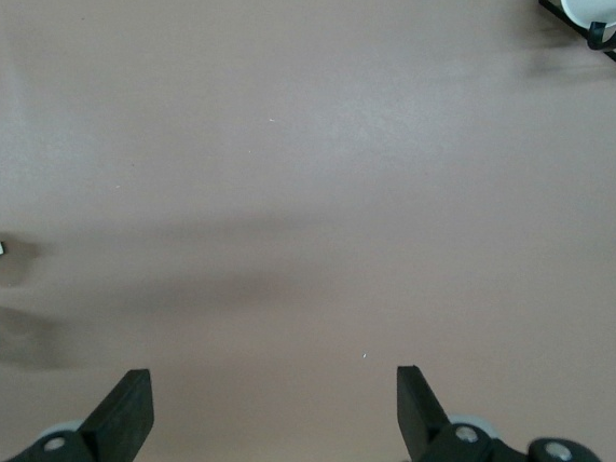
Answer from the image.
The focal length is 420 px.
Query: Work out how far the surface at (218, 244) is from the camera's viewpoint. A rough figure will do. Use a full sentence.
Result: In this image, the depth of the surface at (218, 244) is roughly 60 centimetres.
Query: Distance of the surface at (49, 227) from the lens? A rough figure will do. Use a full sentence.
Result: The distance from the camera to the surface at (49, 227) is 60 centimetres.
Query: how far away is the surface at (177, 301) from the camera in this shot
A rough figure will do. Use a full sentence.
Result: The surface at (177, 301) sits 62 centimetres from the camera.
